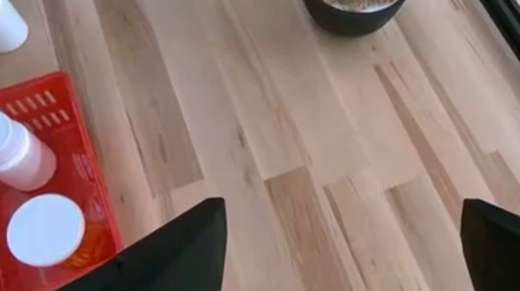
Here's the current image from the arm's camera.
In which direction, left or right, would the white cap at <46, 228> need to slide to be horizontally centred in this wrist-camera image? Right.
Is a finger opening of 10 cm wide enough for the white cap at <46, 228>? Yes or no? Yes.
